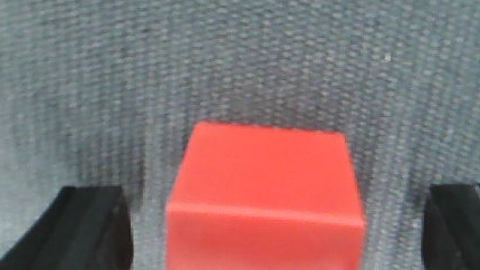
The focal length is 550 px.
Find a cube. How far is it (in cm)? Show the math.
Position in the image: (265, 248)
Opposite edges: (166, 240), (363, 243)
Size in pixels = √((363 - 166)² + (243 - 240)²) = 197 px
Actual size ≈ 3.4 cm
Depth = focal length × actual size / size in pixels = 550 × 3.4 / 197 = 9.5 cm
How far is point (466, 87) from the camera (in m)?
0.119
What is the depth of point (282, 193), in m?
0.101
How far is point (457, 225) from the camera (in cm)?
10.2
